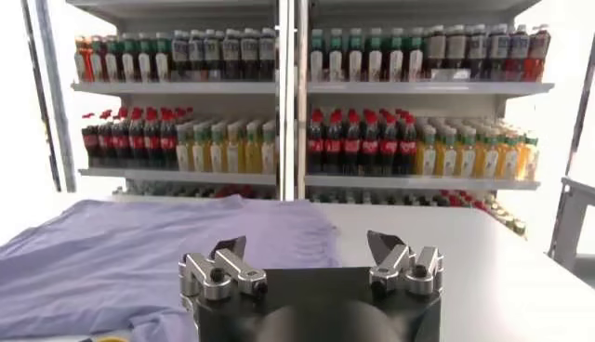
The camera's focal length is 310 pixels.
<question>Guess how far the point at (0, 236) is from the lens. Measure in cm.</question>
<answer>40.2 cm</answer>
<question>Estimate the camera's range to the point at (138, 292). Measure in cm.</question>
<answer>32.0 cm</answer>
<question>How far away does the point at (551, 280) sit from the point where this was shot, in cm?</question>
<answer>37.2 cm</answer>
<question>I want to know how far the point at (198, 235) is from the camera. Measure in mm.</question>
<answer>424 mm</answer>
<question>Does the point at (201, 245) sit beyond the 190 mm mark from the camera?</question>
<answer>yes</answer>
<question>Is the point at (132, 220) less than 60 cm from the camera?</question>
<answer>yes</answer>
